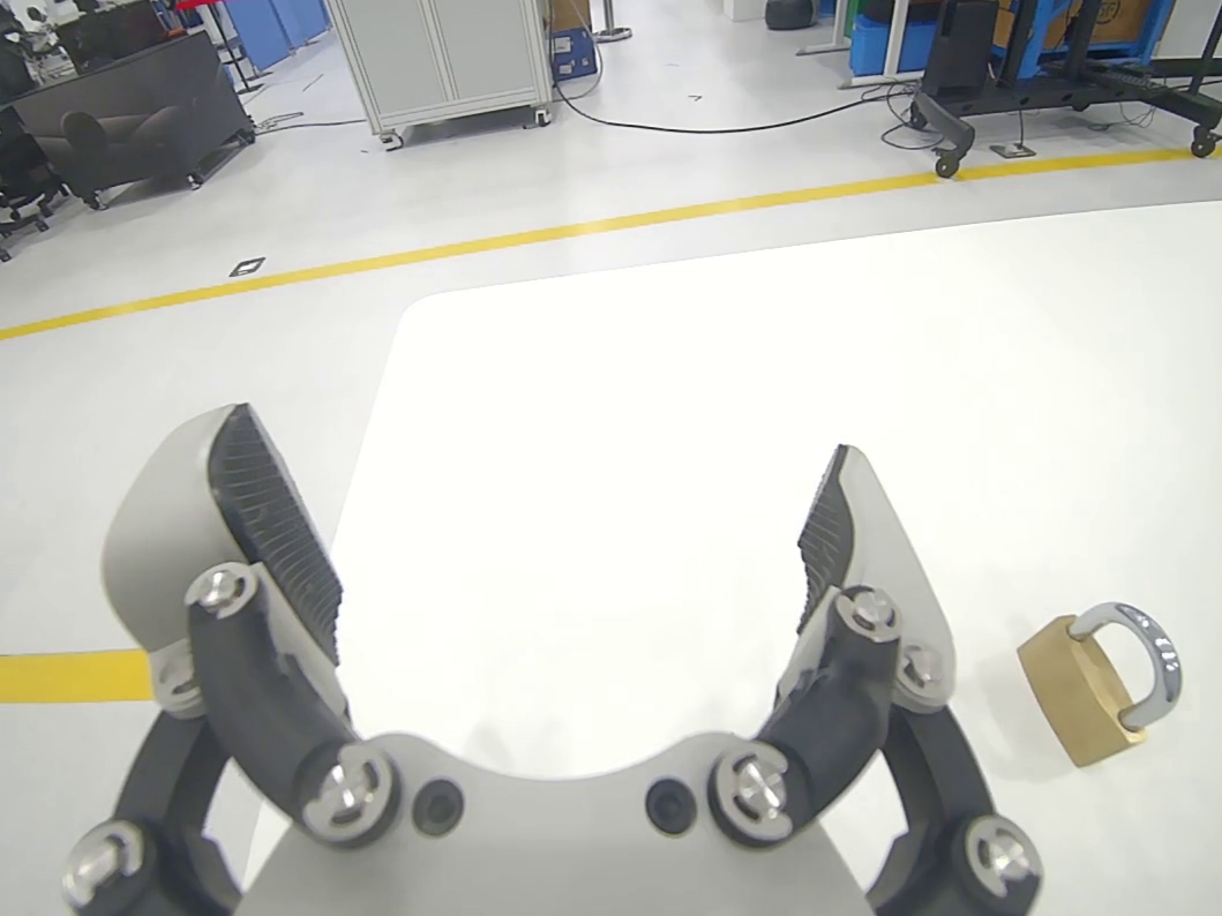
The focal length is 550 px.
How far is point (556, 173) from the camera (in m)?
2.185
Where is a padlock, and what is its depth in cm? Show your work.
Position in the image: (1076, 681)
Endpoints: (1077, 616), (1140, 742)
Size in the image = √((1140 - 1077)² + (742 - 616)²) = 141 px
Real size ≈ 4.3 cm
Distance from the camera = focal length × real size / size in the image = 550 × 4.3 / 141 = 16.8 cm
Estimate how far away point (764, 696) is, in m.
0.223
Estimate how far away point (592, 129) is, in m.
2.444
